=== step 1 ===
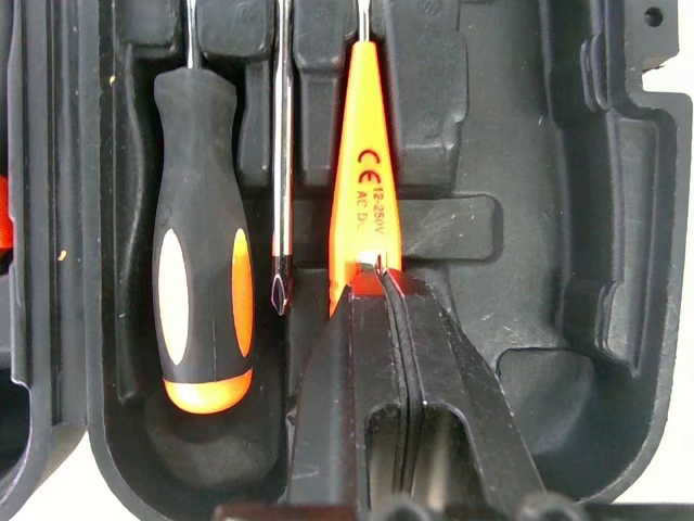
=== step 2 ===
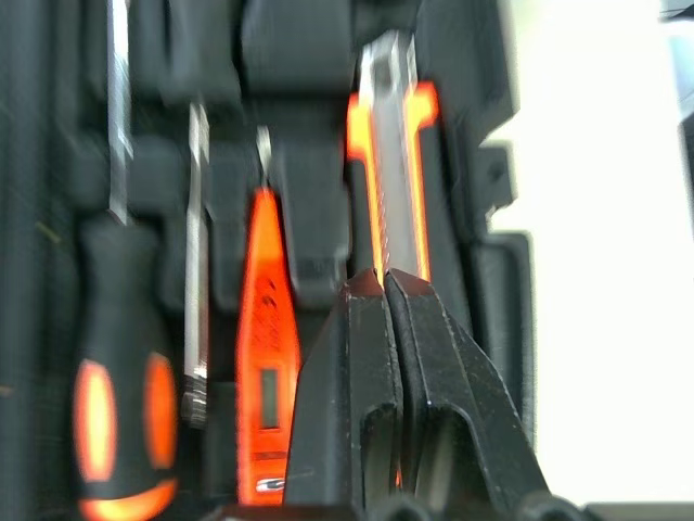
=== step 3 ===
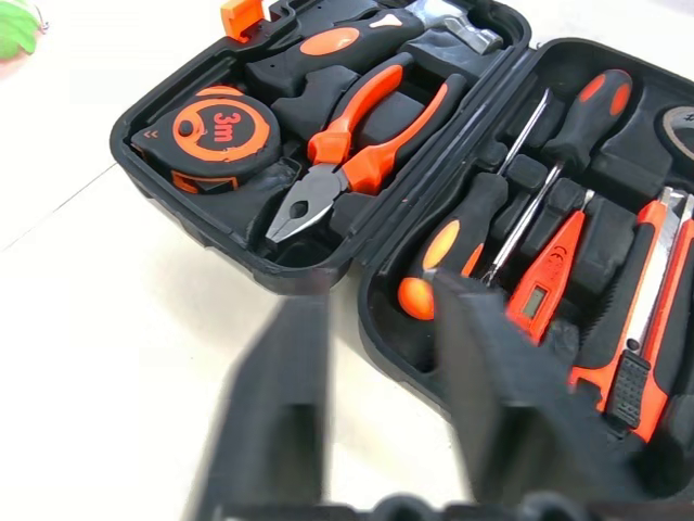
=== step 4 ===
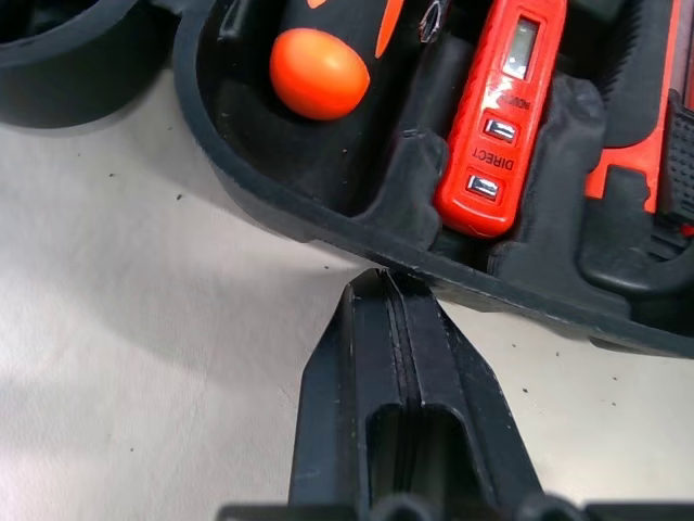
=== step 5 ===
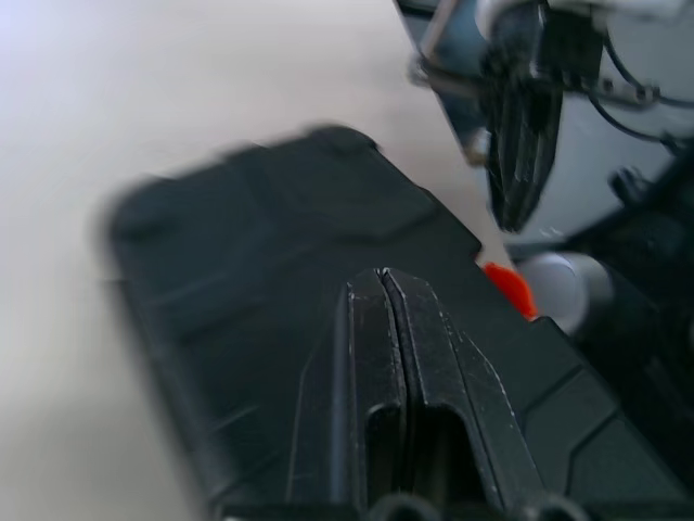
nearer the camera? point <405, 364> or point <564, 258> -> Point <405, 364> is closest.
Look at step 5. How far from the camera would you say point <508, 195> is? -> Somewhere near 8.8 in.
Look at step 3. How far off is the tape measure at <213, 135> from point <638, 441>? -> Around 8.5 in, point to point.
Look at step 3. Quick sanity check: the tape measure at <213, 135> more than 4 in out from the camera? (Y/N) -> Y.
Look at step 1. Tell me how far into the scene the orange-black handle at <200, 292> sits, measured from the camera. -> Close to 3.8 in.
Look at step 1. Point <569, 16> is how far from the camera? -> Approximately 4.4 in.
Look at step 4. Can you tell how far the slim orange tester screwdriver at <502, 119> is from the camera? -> 4.1 in or so.
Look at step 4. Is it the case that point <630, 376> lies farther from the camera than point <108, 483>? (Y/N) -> Y.
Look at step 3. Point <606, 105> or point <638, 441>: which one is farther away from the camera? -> Point <606, 105> is the more distant one.
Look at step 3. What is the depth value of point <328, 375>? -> That's 2.7 in.
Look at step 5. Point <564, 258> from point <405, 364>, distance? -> About 17.2 in, straight-line.
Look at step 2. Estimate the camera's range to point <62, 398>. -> Depth: 4.3 in.
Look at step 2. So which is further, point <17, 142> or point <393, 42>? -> I'd go with point <393, 42>.
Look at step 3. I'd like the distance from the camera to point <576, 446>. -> It's 2.4 in away.
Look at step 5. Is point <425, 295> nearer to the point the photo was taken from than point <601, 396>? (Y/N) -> Y.
